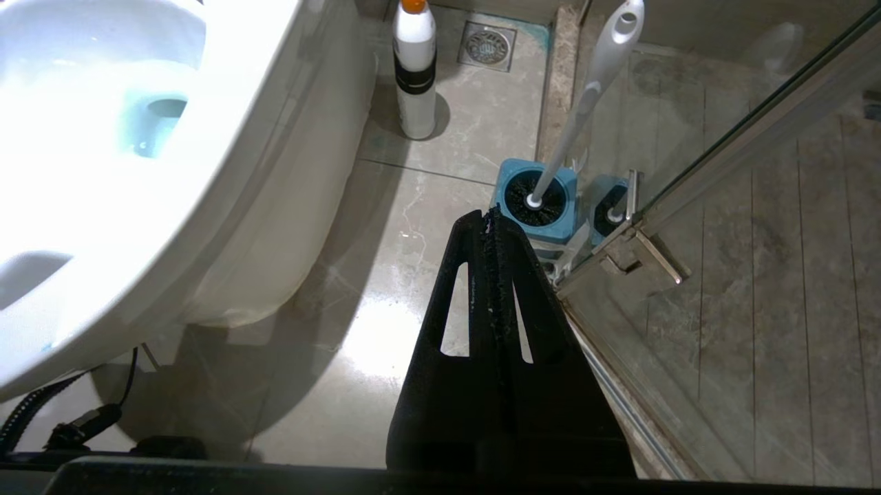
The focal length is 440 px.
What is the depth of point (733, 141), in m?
0.25
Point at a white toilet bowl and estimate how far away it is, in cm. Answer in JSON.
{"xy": [151, 224], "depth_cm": 28.0}
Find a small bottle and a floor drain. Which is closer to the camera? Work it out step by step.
Small bottle: at (414, 21), depth ≈ 50.6 cm
Floor drain: at (487, 40), depth ≈ 79.4 cm
Depths: 50.6 < 79.4
Closer to the camera: small bottle
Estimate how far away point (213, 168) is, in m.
0.29
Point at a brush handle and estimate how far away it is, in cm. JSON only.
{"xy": [619, 36], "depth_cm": 31.1}
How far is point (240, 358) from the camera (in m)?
0.62
